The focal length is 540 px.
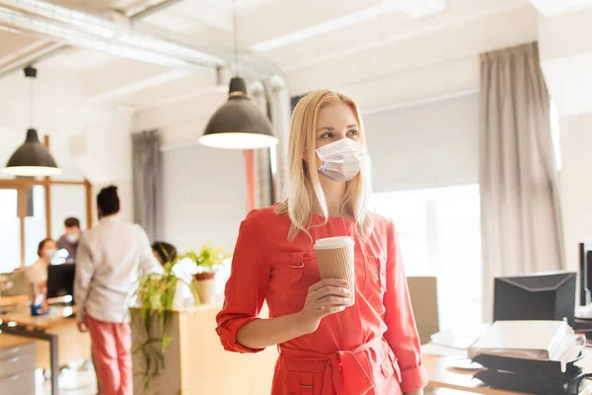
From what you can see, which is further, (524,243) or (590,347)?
(524,243)

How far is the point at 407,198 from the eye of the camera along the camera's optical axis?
5617mm

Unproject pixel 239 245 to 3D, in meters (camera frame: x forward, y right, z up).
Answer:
(1.40, -0.15, -0.12)

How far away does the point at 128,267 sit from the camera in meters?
4.11

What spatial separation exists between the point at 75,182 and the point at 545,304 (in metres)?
7.83

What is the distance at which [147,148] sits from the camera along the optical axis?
26.0 feet

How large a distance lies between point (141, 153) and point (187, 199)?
1.12 metres

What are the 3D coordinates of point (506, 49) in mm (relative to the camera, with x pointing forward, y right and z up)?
(4672, 1839, 1288)

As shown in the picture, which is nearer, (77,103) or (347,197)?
(347,197)

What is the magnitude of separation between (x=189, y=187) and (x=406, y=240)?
332 cm

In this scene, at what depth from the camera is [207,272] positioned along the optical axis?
3598mm

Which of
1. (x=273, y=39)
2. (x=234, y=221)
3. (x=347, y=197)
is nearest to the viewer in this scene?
(x=347, y=197)

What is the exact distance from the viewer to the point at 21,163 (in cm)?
503

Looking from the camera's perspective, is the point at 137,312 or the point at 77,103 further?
the point at 77,103

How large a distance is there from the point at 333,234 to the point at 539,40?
3.30m

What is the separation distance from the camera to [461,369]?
6.79 feet

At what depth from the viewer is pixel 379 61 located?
5504 mm

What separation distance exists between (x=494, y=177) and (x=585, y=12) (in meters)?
1.56

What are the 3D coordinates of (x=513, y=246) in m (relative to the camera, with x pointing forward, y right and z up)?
(4.59, 1.87, -0.42)

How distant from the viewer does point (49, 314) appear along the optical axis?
14.7 feet

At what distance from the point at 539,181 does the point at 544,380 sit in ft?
10.2

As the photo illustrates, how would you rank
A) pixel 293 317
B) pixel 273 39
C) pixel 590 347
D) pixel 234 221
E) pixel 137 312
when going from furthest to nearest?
pixel 234 221, pixel 273 39, pixel 137 312, pixel 590 347, pixel 293 317

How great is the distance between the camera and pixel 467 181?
5.05m
